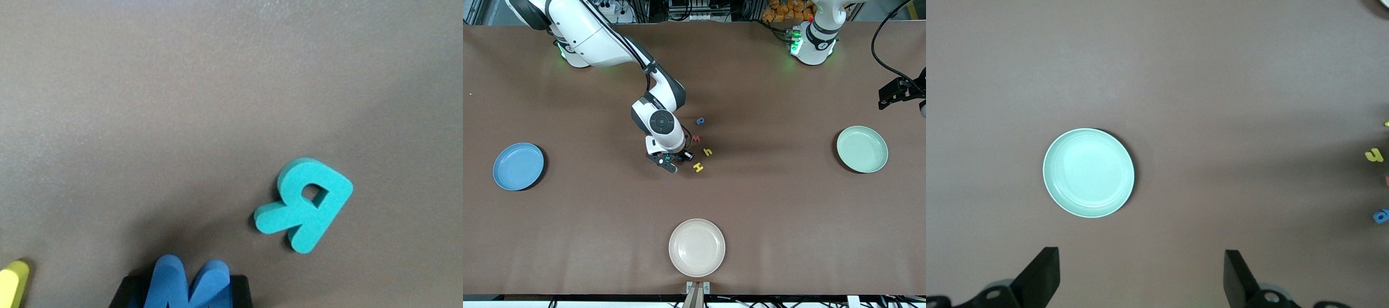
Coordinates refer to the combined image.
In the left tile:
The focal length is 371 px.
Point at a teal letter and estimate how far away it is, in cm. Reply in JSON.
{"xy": [306, 206], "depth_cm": 14.0}
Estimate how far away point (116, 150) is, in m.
0.144
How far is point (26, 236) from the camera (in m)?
0.152
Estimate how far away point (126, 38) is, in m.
0.136
